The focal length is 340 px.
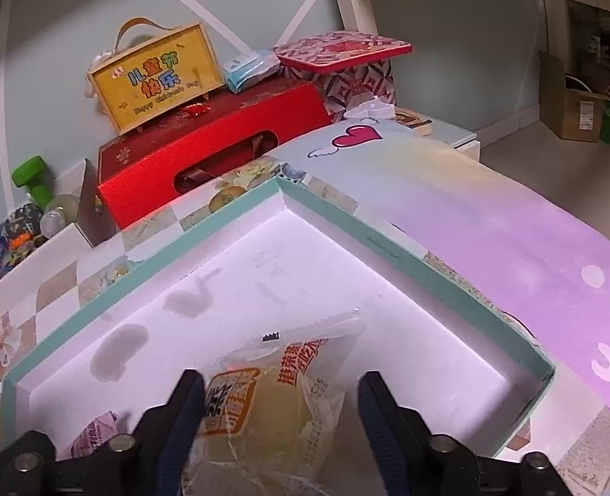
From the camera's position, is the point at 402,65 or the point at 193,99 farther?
the point at 402,65

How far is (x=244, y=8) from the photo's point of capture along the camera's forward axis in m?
0.565

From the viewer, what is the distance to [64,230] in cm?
32.8

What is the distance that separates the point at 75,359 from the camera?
0.730ft

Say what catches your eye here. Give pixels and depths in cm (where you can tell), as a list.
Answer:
- clear-wrapped yellow bun (272, 423)
- pink packet (97, 432): 13.7 cm

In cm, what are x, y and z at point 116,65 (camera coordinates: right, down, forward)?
(-28.8, -30.0, 42.9)

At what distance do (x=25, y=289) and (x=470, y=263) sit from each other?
0.460m

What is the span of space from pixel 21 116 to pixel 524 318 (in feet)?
2.498

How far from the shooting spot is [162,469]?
0.064 m

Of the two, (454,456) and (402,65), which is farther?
(402,65)

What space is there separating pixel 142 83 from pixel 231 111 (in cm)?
18.3

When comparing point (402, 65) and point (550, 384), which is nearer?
point (550, 384)

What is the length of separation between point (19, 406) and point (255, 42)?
0.718 meters

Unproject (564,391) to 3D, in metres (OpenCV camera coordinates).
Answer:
(0.130, 0.064, 0.122)

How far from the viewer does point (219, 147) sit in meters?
0.434

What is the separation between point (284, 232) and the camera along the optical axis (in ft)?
0.859

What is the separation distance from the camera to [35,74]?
16.63 inches

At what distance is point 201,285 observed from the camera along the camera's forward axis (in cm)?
24.4
